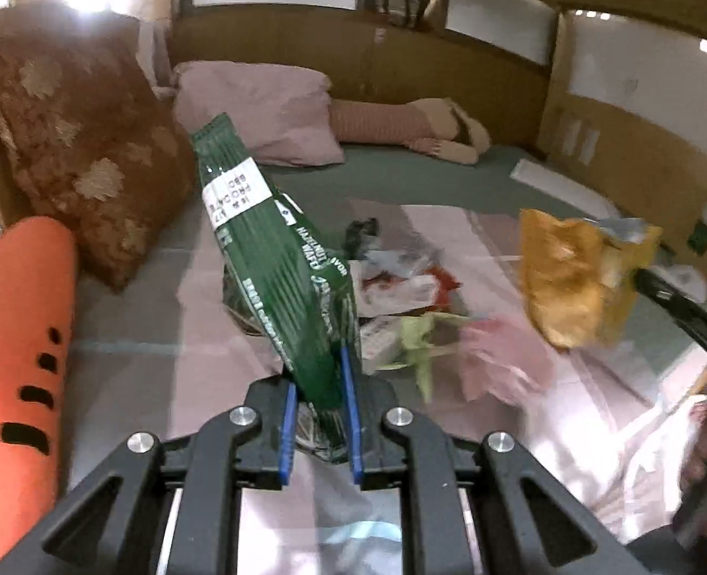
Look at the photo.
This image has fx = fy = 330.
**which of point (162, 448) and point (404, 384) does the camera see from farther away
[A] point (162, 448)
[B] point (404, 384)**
B

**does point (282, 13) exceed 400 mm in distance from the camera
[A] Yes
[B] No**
A

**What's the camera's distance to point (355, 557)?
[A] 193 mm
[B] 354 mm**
A

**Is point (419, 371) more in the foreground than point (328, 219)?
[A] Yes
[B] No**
A

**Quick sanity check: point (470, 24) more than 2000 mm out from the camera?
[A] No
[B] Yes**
A

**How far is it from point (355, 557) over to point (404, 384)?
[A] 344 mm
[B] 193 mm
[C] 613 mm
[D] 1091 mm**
B

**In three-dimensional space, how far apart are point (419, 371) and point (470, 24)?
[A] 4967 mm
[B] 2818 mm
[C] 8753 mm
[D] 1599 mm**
D

